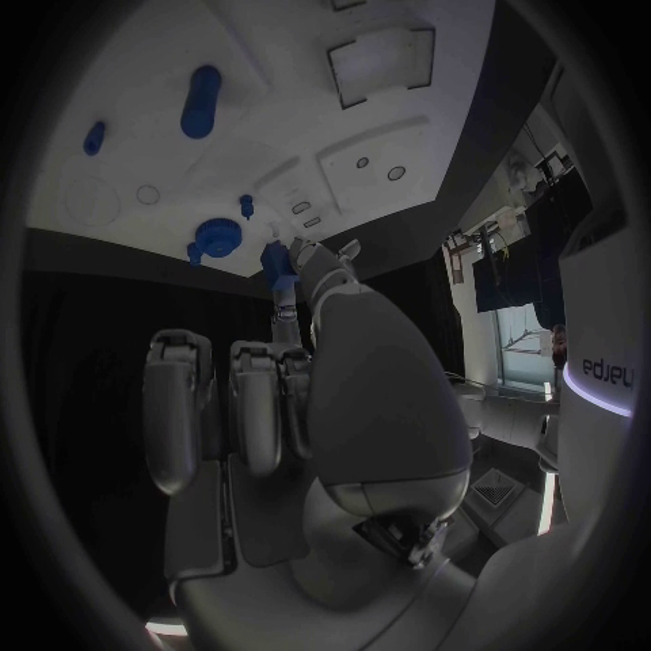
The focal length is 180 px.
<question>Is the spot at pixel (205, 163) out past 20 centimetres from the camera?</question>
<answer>no</answer>
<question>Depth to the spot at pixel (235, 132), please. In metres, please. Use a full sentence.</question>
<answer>Seen from the camera, the spot at pixel (235, 132) lies at a depth of 0.102 metres.</answer>
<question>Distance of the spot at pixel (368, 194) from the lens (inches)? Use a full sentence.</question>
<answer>The spot at pixel (368, 194) is at a depth of 8.3 inches.</answer>
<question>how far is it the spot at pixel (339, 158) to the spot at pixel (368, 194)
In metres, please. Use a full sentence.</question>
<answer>Taking depth into account, the spot at pixel (339, 158) and the spot at pixel (368, 194) are 0.078 metres apart.</answer>
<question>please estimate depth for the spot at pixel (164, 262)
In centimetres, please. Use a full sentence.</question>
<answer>The estimated depth of the spot at pixel (164, 262) from the camera is 21.3 centimetres.</answer>
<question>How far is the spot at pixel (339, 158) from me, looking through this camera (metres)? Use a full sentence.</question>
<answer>Along the camera's viewing axis, the spot at pixel (339, 158) is 0.147 metres out.</answer>
